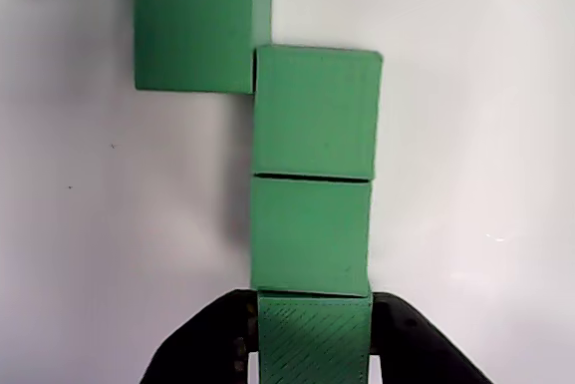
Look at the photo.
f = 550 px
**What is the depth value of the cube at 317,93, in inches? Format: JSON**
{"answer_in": 3.6}

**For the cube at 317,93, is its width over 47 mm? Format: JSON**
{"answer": false}

